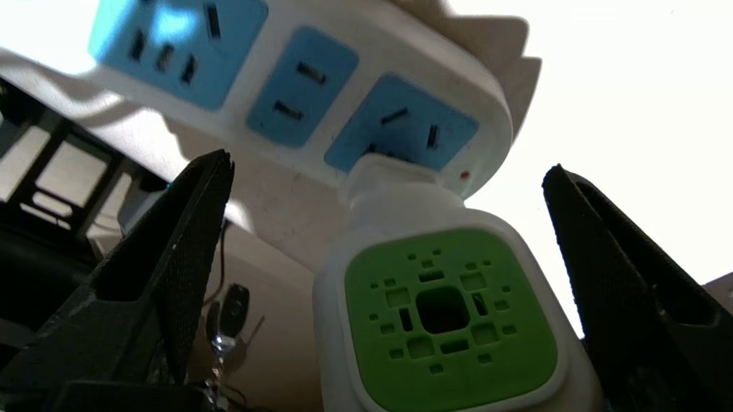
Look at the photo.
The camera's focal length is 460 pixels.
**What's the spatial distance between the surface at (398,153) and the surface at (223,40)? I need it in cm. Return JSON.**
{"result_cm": 6.9}

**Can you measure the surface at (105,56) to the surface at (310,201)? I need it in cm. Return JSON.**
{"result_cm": 10.4}

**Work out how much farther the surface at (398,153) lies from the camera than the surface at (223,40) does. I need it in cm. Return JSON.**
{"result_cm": 2.8}

